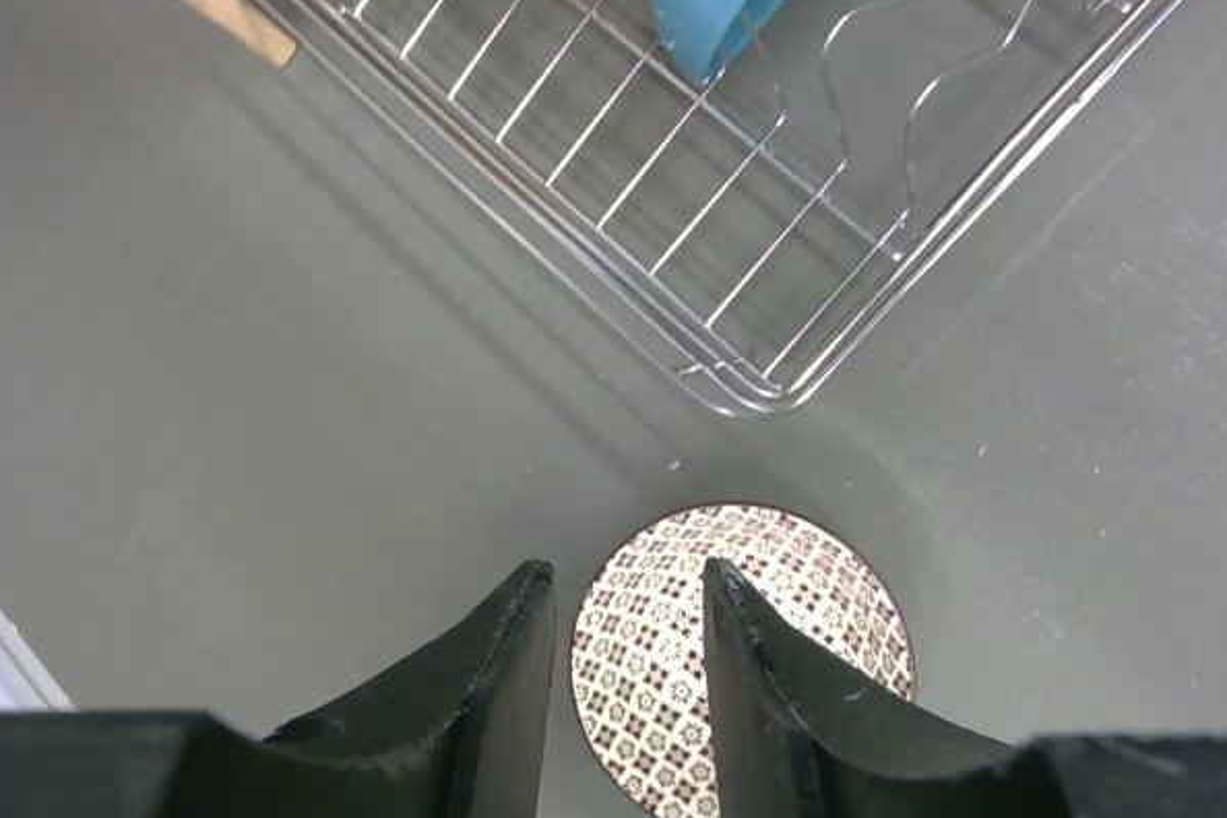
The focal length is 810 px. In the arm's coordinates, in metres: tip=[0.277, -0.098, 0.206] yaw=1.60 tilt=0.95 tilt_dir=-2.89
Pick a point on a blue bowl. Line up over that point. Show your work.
Blue bowl: pixel (703, 29)
Where the gripper would land: (738, 546)
Offset right in the picture: about -0.006 m
Offset up in the picture: about 0.167 m
Picture right, in the arm's axes = (cos(yaw), sin(yaw)) = (cos(1.60), sin(1.60)) = (-0.029, 1.000)
Picture up, in the arm's axes = (-sin(yaw), cos(yaw)) = (-1.000, -0.029)
Move = offset right * picture right + offset up * picture up = -0.006 * (-0.029, 1.000) + 0.167 * (-1.000, -0.029) = (-0.167, -0.011) m
Goal = tip + move = (0.277, -0.098) + (-0.167, -0.011) = (0.110, -0.109) m
Length of the move = sqrt((-0.167)^2 + (-0.011)^2) = 0.167 m
Already lined up (within 0.02 m)? 0.167 >= 0.02, so no
